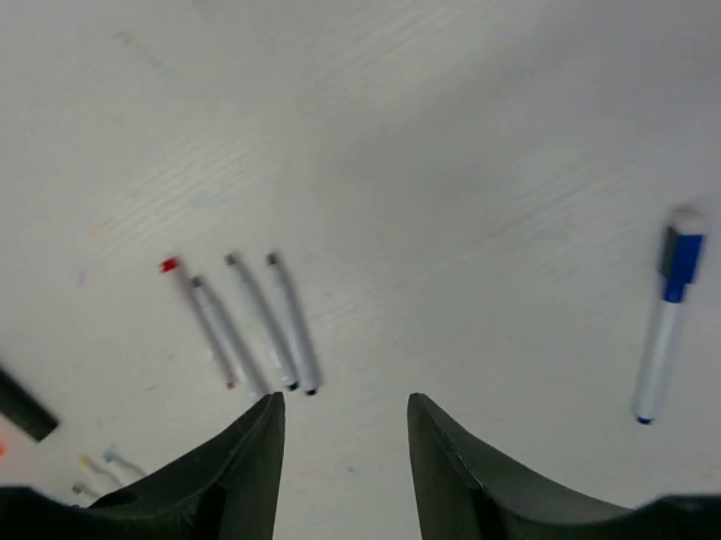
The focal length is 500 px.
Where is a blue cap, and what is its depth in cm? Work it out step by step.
Location: (686, 231)
Endpoints: (669, 302), (691, 209)
Apparent span = √((691 - 669)² + (302 - 209)²) = 96 px
Physical span ≈ 4.2 cm
Distance from the camera = focal length · physical span / apparent span = 500 · 4.2 / 96 = 21.9 cm
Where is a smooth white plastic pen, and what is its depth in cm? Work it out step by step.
Location: (279, 348)
Endpoints: (234, 254), (296, 387)
Apparent span = √((296 - 234)² + (387 - 254)²) = 147 px
Physical span ≈ 8.7 cm
Distance from the camera = focal length · physical span / apparent span = 500 · 8.7 / 147 = 29.6 cm
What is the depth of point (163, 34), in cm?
23.0
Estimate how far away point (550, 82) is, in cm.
20.4
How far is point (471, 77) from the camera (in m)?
0.21
